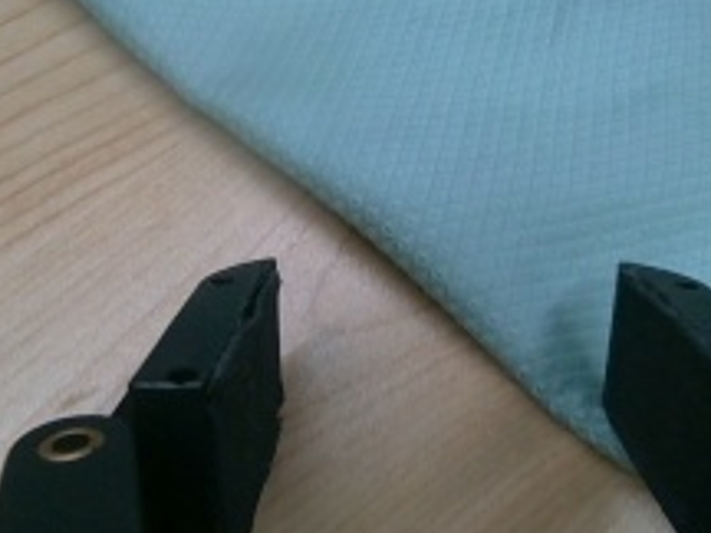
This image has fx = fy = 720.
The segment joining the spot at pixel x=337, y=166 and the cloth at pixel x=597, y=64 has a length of 0.053 metres.
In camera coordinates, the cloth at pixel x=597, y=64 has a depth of 0.128 metres.
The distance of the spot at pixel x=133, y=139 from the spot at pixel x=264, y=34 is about 0.031 metres.
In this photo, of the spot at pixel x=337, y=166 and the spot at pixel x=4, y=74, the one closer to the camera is the spot at pixel x=337, y=166.
